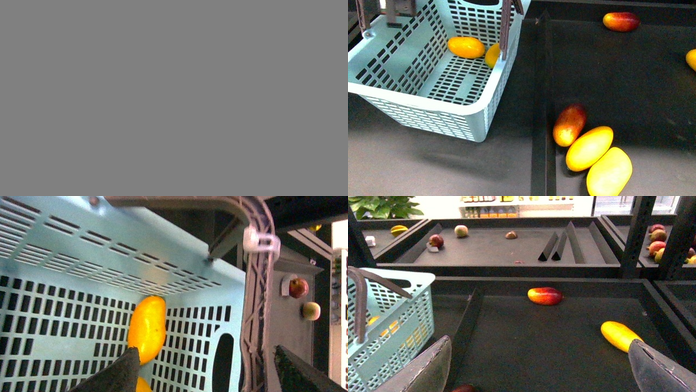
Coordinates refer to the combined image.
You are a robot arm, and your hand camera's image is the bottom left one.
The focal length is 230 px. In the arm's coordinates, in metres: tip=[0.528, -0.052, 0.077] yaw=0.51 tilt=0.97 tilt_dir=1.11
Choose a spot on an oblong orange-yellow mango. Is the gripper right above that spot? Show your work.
Oblong orange-yellow mango: at (146, 328)
Spot straight below the gripper: (9, 313)
Error right in the image ≈ 0.168 m
Error up in the image ≈ -0.027 m
Image right, in the arm's axes = (cos(yaw), sin(yaw)) = (cos(0.51), sin(0.51)) = (0.873, 0.488)
Image up, in the arm's axes = (-sin(yaw), cos(yaw)) = (-0.488, 0.873)
Move = error right · image right + error up · image up = 0.168 · (0.873, 0.488) + (-0.027) · (-0.488, 0.873) = (0.160, 0.058) m
New position = tip + move = (0.528, -0.052) + (0.160, 0.058) = (0.688, 0.006) m
Distance to move = √(0.160² + 0.058²) = 0.170 m
Lined up (within 0.02 m)? 0.170 ≥ 0.02, so no
